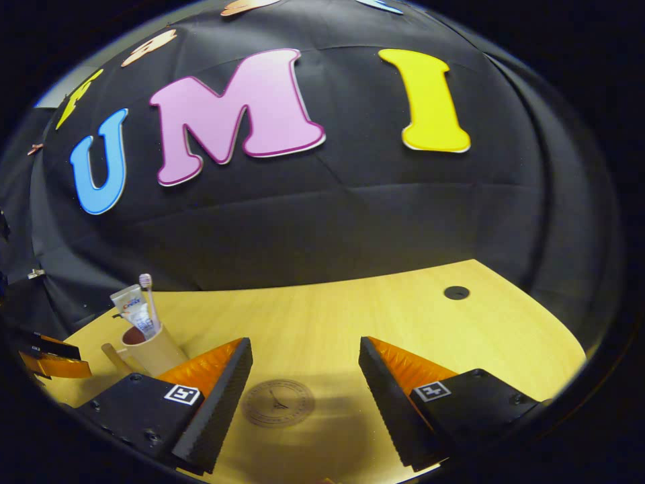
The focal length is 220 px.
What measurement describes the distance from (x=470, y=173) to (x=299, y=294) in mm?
488

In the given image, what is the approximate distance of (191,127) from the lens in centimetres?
32.7

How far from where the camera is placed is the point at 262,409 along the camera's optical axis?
168 mm

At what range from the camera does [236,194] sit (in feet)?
1.318

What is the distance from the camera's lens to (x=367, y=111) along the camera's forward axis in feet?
1.097

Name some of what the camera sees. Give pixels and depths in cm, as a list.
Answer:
- coaster (277, 402): 17.8 cm
- cup (150, 353): 16.6 cm

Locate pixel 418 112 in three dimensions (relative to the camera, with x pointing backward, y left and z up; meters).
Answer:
(-0.327, -0.201, 0.290)

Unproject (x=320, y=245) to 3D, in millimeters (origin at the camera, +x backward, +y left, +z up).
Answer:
(-453, 3, -9)

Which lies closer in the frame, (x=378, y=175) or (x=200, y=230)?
(x=378, y=175)

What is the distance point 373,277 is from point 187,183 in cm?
47.8

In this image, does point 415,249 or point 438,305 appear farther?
point 415,249

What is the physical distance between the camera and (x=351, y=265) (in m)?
0.473

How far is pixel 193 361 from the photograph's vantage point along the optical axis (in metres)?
0.092

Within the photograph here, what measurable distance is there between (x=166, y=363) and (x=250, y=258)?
32.1 cm

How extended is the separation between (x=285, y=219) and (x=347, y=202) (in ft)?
0.422

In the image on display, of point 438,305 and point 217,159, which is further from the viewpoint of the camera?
point 217,159

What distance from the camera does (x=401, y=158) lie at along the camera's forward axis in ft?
1.218

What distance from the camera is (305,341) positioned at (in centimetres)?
29.6
